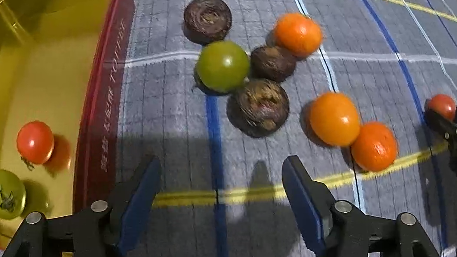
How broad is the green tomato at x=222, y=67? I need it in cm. approx. 3.4 cm
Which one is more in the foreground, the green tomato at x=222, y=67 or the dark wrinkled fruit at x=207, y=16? the green tomato
